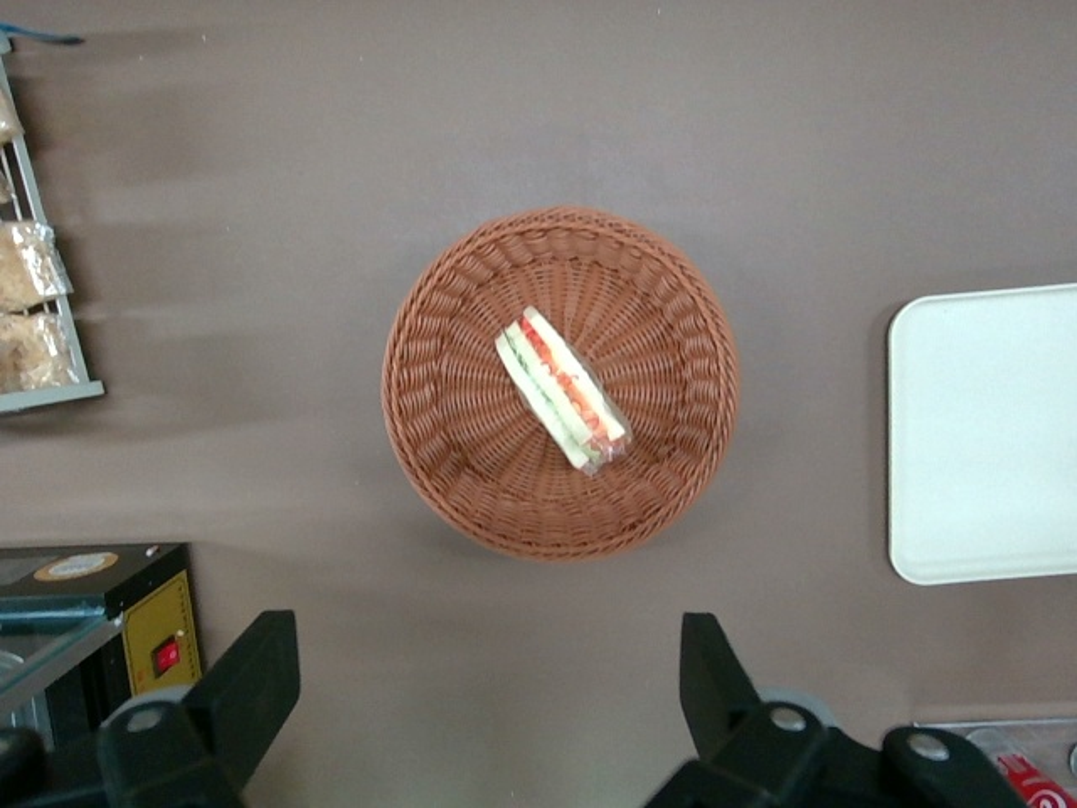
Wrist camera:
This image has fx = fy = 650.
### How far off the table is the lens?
58.8 cm

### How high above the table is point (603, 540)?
5.1 cm

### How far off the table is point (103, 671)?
13.2 cm

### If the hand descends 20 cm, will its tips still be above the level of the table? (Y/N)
Y

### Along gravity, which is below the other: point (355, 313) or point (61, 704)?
point (355, 313)

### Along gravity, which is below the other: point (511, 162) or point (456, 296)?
point (511, 162)

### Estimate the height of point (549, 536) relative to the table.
4.2 cm

